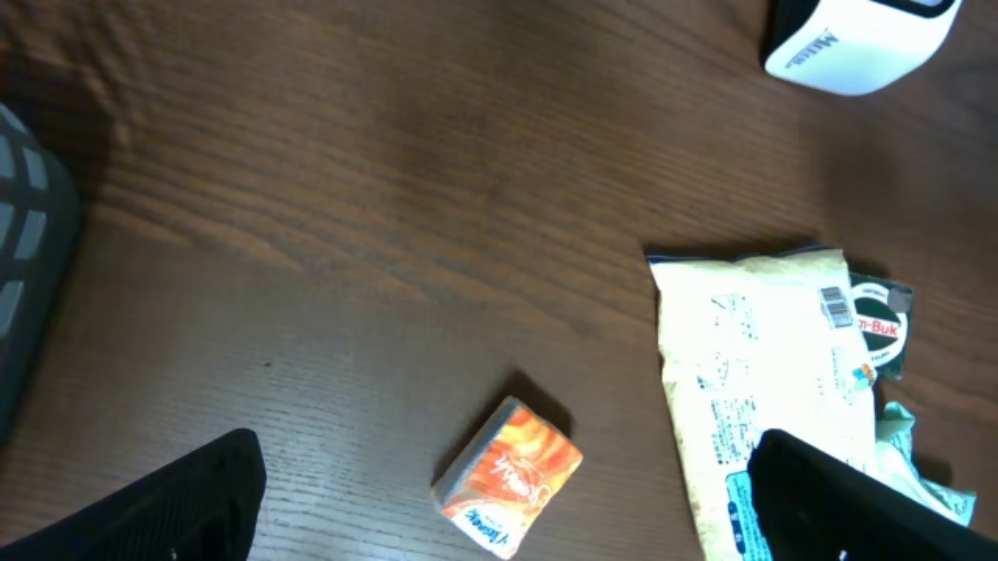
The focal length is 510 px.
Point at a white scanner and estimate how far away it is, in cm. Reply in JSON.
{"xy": [850, 44], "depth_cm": 30.0}
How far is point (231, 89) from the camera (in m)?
0.277
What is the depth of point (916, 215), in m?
0.365
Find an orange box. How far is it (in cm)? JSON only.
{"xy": [518, 460], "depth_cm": 27.6}
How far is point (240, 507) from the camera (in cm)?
8.9
